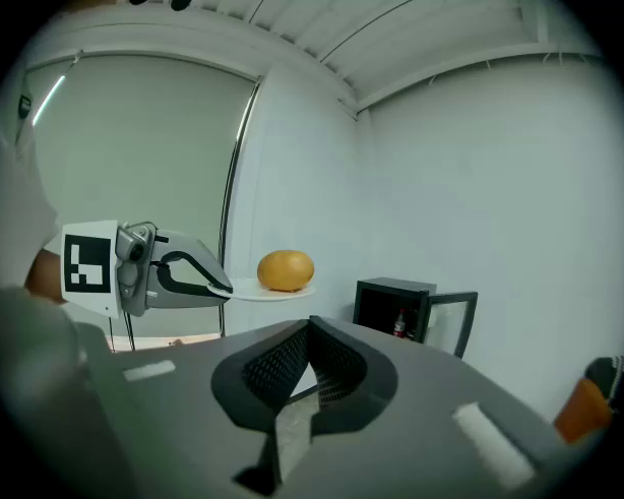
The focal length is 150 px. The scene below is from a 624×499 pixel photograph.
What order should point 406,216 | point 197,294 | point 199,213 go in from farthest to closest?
point 406,216 > point 199,213 > point 197,294

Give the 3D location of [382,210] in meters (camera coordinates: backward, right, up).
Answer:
(-1.161, 0.575, 0.313)

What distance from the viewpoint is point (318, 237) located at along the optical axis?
100.8 centimetres

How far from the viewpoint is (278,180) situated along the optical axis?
2.717 ft

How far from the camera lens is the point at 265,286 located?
0.713 ft

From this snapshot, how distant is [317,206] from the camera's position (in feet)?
3.281

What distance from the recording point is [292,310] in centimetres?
89.8

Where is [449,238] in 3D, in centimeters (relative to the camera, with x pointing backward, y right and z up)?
(-81.1, 90.9, 7.0)

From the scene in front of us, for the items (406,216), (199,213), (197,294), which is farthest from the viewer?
(406,216)

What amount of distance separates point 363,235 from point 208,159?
4.072ft

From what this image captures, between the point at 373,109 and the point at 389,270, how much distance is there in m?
1.621

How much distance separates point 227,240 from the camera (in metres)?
0.802

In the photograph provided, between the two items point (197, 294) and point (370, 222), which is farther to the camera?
point (370, 222)

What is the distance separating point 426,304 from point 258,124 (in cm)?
124.3

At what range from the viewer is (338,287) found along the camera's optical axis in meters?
1.133

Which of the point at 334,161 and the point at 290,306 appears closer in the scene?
the point at 290,306

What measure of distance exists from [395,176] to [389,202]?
9.08 inches

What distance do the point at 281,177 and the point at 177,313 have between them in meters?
0.964

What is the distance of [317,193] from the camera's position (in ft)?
3.274

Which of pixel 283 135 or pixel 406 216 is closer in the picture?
pixel 283 135

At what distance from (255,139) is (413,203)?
3.721 ft

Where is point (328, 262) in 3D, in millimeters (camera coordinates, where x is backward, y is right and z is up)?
(-1067, 118, -93)

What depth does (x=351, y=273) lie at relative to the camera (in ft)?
3.983
